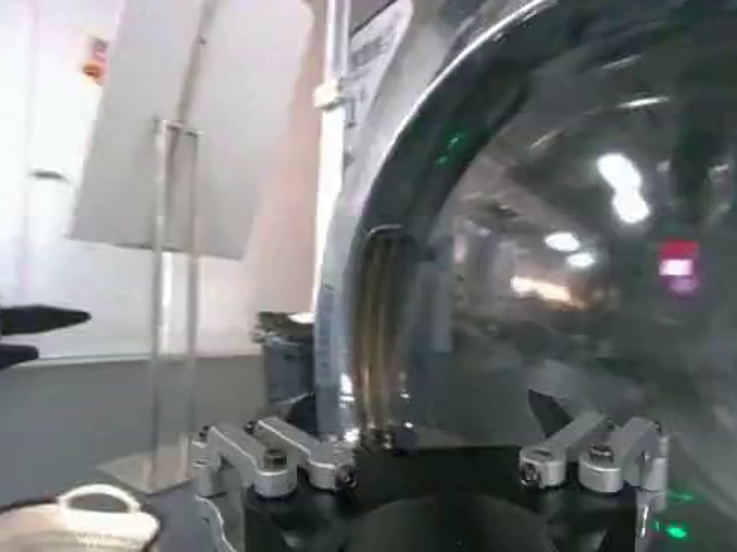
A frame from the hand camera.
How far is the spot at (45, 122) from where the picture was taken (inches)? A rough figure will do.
Roughly 123in from the viewpoint.
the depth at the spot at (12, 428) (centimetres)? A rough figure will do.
Approximately 202cm.
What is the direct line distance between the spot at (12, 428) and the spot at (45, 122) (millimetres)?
My estimate is 1957mm.
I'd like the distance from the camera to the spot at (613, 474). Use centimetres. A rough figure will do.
Somewhere near 13cm.
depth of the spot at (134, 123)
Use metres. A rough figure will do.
Roughly 1.44m from the viewpoint.
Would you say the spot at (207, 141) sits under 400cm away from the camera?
Yes
